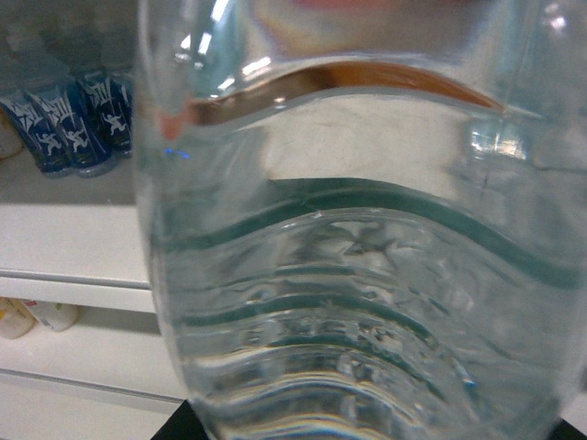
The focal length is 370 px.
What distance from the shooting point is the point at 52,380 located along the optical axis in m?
0.668

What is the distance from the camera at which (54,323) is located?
2.367 feet

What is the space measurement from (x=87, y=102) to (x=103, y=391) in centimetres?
48.4

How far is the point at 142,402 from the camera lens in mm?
610

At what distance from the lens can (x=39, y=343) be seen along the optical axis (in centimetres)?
72.6

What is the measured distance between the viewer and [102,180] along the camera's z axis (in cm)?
59.3

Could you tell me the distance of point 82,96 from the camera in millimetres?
555

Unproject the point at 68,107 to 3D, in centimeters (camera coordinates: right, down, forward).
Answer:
(-34.0, -17.9, 53.6)

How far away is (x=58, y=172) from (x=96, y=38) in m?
0.232

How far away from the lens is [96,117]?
586 millimetres

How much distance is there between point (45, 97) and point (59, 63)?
0.052 m

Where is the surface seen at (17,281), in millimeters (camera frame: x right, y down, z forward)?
(-334, 62, 434)

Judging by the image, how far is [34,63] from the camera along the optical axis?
506 millimetres

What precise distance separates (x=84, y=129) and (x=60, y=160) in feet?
0.288

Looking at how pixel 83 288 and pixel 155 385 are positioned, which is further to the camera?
pixel 155 385

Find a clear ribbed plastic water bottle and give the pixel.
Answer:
(367, 276)
